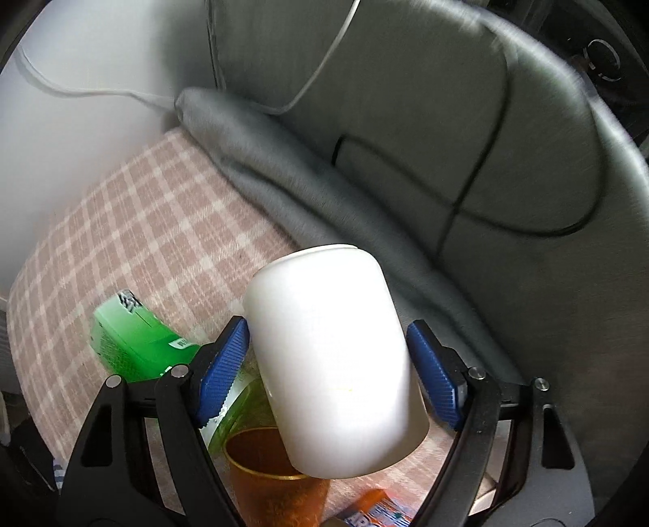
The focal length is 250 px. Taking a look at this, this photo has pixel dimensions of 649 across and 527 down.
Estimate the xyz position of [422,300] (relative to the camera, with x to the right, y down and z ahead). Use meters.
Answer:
(0.064, 0.029, 0.156)

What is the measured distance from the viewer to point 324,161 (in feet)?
0.647

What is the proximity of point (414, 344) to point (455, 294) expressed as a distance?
0.075m

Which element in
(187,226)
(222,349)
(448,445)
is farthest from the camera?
(187,226)

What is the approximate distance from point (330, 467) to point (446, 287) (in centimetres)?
13.0

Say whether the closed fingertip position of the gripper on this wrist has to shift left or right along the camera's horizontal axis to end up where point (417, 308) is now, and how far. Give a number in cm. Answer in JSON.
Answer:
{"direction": "right", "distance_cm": 5.9}

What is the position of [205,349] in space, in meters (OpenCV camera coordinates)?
(-0.047, 0.036, 0.085)

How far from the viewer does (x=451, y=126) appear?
0.093 meters

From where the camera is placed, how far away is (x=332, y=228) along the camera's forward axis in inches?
7.18

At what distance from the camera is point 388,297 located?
0.105 meters

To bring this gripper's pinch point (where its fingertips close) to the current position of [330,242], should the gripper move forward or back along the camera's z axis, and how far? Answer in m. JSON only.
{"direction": "forward", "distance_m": 0.051}

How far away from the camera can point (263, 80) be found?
19.2 cm

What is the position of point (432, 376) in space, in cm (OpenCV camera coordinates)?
(3.9, 4.5, 7.9)

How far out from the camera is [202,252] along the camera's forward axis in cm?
19.9

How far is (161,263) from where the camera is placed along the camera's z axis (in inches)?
7.48

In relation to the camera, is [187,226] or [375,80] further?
[187,226]

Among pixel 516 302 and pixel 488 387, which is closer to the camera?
pixel 488 387

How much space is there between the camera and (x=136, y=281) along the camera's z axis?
7.09 inches

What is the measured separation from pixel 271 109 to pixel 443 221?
192 mm

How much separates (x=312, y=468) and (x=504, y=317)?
0.449 ft

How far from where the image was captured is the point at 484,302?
0.135 metres

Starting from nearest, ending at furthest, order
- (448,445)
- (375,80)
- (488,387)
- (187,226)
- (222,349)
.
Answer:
(488,387) < (222,349) < (375,80) < (448,445) < (187,226)

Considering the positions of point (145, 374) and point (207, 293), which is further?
point (207, 293)

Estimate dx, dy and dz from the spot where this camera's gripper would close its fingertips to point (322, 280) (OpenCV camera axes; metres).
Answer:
(-0.002, -0.027, -0.036)

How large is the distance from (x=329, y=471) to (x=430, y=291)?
0.124 m

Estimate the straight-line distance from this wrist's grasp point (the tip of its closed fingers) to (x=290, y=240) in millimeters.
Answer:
100

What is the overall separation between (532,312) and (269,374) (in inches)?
5.61
